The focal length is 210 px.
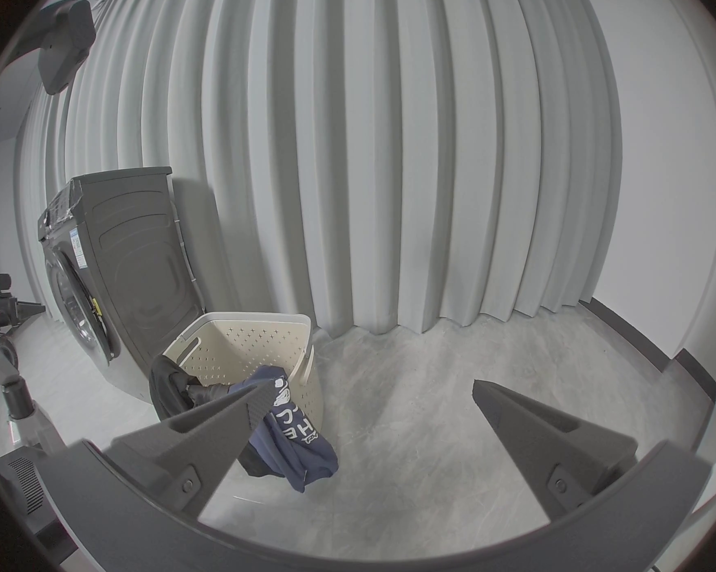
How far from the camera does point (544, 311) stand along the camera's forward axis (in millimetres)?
1012

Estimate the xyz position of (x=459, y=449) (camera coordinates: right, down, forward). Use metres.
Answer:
(0.285, 0.481, 0.488)

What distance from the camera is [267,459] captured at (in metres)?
0.342

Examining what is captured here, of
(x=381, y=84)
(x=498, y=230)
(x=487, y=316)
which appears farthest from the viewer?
(x=487, y=316)

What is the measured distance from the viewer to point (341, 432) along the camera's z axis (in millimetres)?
585

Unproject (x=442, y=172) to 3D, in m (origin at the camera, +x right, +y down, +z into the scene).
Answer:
(0.304, -0.411, 0.673)

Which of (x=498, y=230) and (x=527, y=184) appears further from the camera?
(x=498, y=230)

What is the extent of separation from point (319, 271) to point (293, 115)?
2.022 feet

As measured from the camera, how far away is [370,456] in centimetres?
50.8

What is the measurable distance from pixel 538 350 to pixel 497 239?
21.80 inches

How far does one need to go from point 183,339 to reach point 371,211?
723 mm

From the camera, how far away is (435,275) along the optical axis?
0.862 meters

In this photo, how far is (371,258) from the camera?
82.4 cm

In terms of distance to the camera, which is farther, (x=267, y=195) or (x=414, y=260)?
(x=414, y=260)

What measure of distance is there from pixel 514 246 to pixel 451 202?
1.181ft

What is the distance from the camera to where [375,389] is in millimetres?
723

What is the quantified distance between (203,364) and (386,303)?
2.355 ft

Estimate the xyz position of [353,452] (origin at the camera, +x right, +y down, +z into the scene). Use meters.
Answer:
(-0.019, 0.480, 0.524)

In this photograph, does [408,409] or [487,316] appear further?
[487,316]

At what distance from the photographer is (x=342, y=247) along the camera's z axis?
838mm

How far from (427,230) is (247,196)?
2.384 ft

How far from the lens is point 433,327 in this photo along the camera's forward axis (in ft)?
3.315

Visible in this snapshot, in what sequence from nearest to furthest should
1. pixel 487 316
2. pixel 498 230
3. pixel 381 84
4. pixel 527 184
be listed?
pixel 381 84, pixel 527 184, pixel 498 230, pixel 487 316
